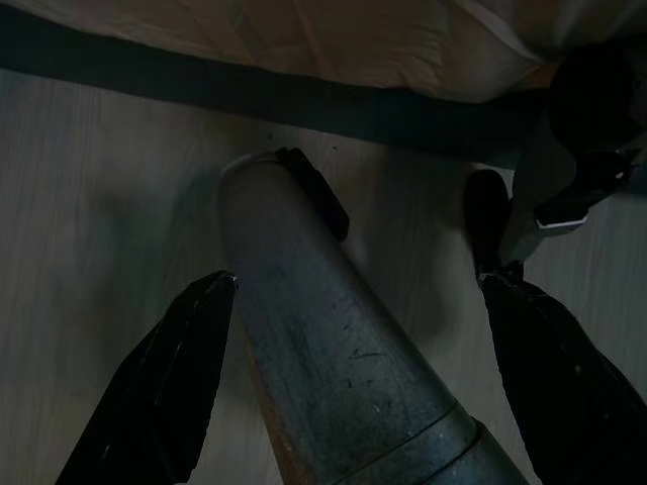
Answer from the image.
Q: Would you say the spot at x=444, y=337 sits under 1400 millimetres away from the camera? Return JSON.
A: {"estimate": true}
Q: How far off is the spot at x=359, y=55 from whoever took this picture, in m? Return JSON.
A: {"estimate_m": 0.358}
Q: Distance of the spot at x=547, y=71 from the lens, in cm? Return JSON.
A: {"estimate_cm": 36.6}
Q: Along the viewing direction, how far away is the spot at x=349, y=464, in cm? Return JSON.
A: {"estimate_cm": 12.0}
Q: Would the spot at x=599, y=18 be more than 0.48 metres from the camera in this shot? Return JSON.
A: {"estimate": false}
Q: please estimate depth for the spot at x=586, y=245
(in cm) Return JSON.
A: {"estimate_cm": 64.3}
